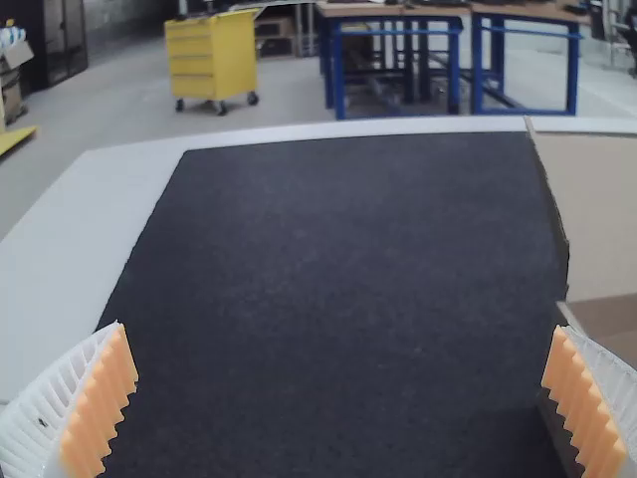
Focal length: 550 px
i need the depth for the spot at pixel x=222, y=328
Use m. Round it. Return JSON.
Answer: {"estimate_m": 0.46}
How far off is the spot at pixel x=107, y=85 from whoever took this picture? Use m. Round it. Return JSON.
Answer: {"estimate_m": 6.51}
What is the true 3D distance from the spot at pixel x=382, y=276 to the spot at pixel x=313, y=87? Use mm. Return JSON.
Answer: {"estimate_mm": 4910}
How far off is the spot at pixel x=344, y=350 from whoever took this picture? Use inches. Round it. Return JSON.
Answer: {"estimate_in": 17}
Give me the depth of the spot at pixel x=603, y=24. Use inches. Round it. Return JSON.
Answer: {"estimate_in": 276}
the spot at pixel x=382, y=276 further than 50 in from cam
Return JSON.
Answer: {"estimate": false}
